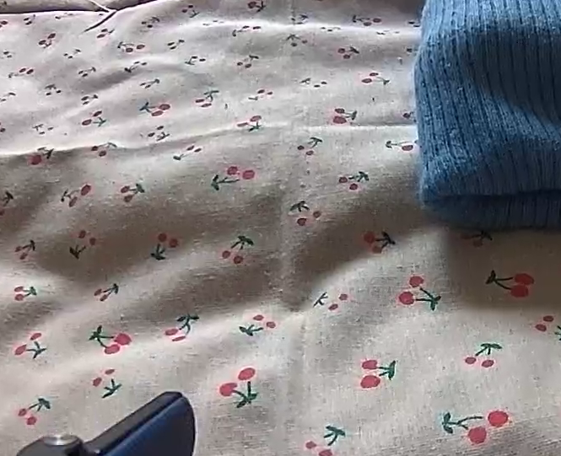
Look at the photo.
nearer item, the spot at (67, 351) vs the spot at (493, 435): the spot at (493, 435)
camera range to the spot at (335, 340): 211 mm
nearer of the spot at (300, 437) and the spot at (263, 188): the spot at (300, 437)
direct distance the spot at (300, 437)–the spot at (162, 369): 58 mm
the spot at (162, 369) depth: 209 mm
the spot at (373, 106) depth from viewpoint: 306 mm
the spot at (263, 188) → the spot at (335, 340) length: 81 mm
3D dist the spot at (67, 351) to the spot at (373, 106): 183 mm
